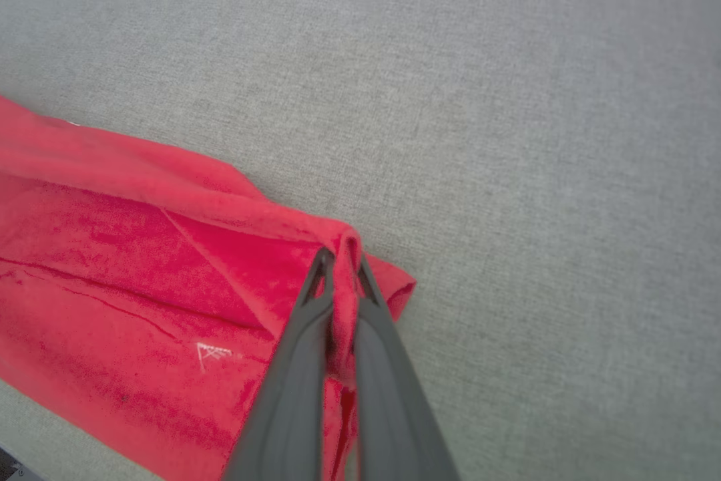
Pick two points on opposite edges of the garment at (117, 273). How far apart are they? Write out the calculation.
Physical size ≈ 15.6 cm
Edges: (59, 414), (171, 146)
Apparent size = √((171 − 59)² + (414 − 146)²) = 290 px
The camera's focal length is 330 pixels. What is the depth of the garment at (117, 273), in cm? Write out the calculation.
Distance = focal length × physical size ÷ apparent size = 330 × 15.6 ÷ 290 = 17.8 cm
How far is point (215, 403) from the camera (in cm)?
15.2
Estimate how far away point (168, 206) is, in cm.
17.1
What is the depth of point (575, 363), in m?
0.142
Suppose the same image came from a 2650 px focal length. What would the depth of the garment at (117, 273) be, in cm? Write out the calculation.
Distance = focal length × physical size ÷ apparent size = 2650 × 15.6 ÷ 290 = 142.6 cm
